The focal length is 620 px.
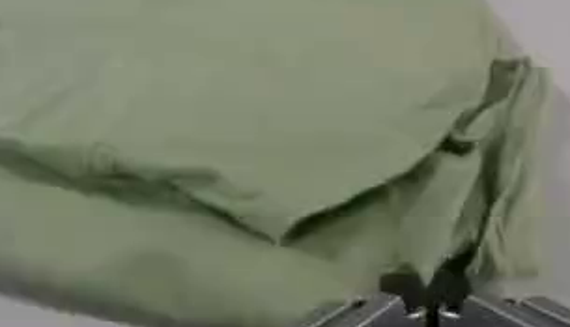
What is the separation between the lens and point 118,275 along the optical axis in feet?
0.855

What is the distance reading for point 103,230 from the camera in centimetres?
28.1

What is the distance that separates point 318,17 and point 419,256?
0.240 meters

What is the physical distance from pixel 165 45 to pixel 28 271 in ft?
0.623

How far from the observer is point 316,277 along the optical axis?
259mm

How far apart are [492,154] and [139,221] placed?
0.583ft

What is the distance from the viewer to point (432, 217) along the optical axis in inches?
10.97

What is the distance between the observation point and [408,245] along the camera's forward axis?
0.272m

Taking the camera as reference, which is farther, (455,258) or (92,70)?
(92,70)

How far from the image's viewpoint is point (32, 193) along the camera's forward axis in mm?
304

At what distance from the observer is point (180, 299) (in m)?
0.251

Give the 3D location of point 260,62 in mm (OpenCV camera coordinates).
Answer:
(-14, -63, 398)

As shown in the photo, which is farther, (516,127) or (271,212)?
(516,127)

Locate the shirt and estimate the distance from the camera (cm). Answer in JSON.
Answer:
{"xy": [141, 60], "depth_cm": 39.5}

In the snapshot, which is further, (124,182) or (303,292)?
(124,182)

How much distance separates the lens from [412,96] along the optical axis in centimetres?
36.9

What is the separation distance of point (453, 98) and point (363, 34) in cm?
9.4

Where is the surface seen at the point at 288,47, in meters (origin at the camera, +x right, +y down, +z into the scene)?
(0.004, -0.076, 0.415)
